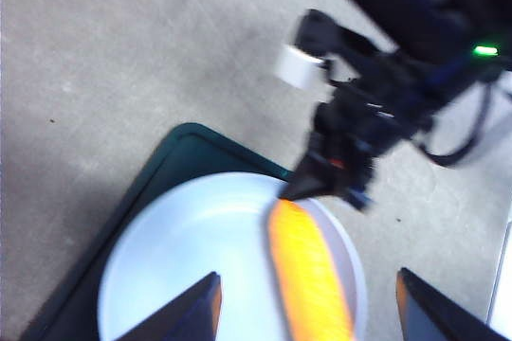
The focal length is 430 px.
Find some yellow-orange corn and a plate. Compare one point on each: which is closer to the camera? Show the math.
Yellow-orange corn: at (317, 310), depth ≈ 35.4 cm
Plate: at (203, 227), depth ≈ 39.5 cm
Comparison: 35.4 < 39.5
Answer: yellow-orange corn
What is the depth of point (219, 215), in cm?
40.2
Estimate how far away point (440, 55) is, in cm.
27.2
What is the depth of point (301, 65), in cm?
30.6
